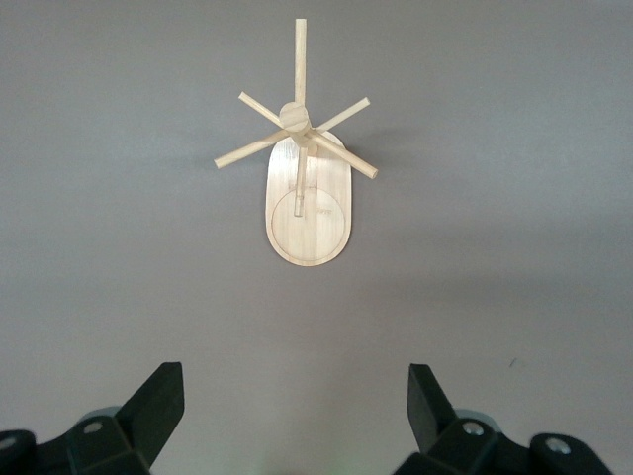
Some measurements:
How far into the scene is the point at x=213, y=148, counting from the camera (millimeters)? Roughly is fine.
612 mm
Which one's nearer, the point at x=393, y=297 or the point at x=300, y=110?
The point at x=300, y=110
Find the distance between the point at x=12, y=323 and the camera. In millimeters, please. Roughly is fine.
661 mm
